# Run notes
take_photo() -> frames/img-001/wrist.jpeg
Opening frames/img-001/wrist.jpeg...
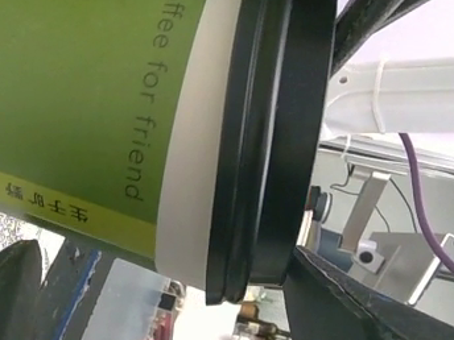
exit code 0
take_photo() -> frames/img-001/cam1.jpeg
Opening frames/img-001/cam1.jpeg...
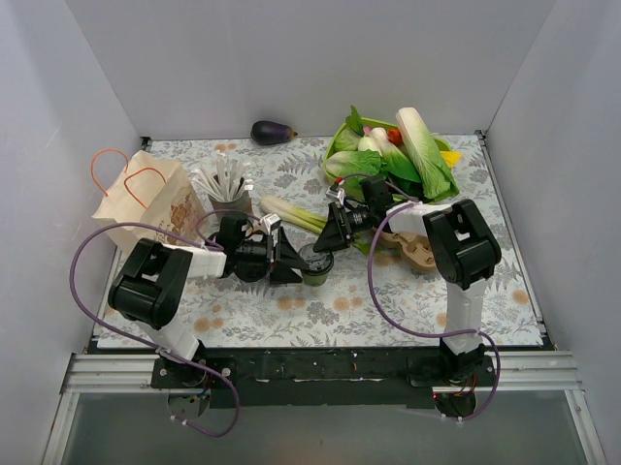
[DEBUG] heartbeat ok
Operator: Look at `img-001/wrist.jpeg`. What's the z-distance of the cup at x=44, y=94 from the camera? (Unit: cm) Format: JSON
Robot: {"result_cm": 10.4}
